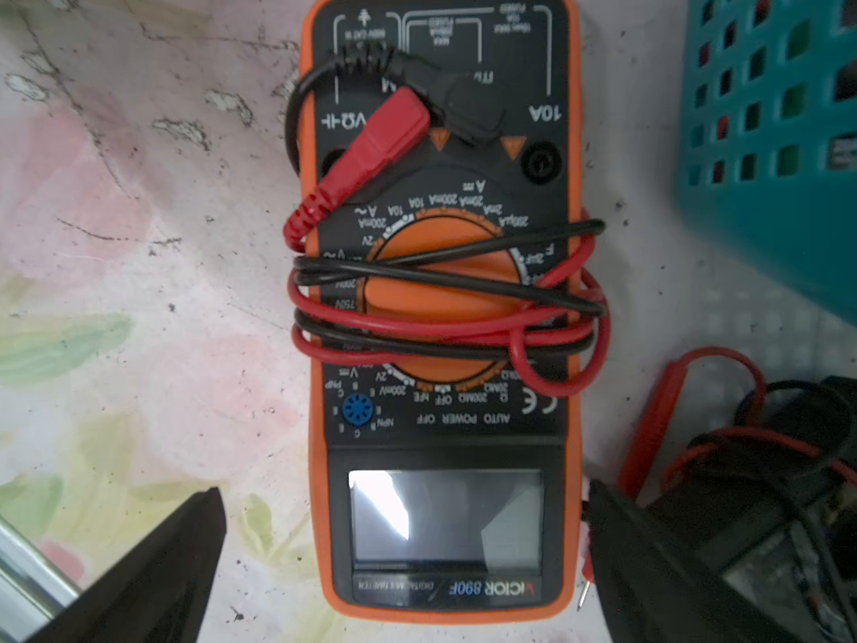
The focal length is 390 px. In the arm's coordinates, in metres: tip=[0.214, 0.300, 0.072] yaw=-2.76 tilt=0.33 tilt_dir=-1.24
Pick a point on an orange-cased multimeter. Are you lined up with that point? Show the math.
Orange-cased multimeter: at (444, 453)
Going straight down, the gripper lands at: (400, 469)
Error right in the image: about 0.013 m
Error up in the image: about 0.005 m
Image right, in the arm's axes = (cos(yaw), sin(yaw)) = (cos(-2.76), sin(-2.76)) = (-0.928, -0.372)
Image up, in the arm's axes = (-sin(yaw), cos(yaw)) = (0.372, -0.928)
Move = error right * image right + error up * image up = 0.013 * (-0.928, -0.372) + 0.005 * (0.372, -0.928) = (-0.010, -0.009) m
Goal = tip + move = (0.214, 0.300) + (-0.010, -0.009) = (0.204, 0.291) m
Distance to move = sqrt((-0.010)^2 + (-0.009)^2) = 0.013 m
Lined up (within 0.02 m)? 0.013 < 0.02, so yes
